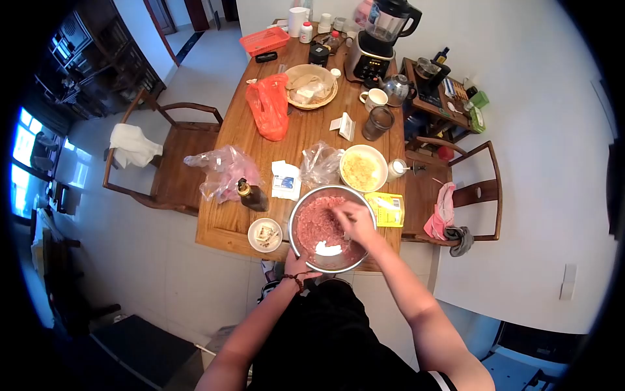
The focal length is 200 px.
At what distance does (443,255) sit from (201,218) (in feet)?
5.452

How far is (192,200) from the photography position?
3.245ft

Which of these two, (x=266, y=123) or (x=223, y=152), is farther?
(x=266, y=123)

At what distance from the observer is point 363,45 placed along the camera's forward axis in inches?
25.93

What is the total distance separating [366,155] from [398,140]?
0.206m

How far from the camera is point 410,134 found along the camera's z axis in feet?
5.196

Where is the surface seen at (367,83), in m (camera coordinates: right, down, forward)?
(0.225, -0.484, 0.786)

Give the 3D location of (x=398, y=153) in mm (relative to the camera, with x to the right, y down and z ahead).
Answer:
(344, -158, 791)

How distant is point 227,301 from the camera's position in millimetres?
1306

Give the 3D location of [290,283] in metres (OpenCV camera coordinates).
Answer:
(-0.069, 0.233, 0.467)

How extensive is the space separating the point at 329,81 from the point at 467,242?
1069 mm

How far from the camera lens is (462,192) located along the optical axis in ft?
3.363

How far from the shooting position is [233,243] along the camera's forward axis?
66.3 centimetres

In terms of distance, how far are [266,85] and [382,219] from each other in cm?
67.1

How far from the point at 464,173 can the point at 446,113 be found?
0.500m

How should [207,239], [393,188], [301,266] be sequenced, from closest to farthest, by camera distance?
[301,266] → [207,239] → [393,188]

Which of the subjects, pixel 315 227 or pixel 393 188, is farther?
pixel 393 188

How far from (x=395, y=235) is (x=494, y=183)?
716 millimetres

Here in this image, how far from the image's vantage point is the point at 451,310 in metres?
1.037

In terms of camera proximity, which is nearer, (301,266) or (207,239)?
(301,266)

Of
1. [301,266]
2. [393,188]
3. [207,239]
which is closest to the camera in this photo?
[301,266]

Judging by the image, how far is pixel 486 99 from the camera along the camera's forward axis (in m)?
0.947

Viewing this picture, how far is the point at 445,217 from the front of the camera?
1.092 metres
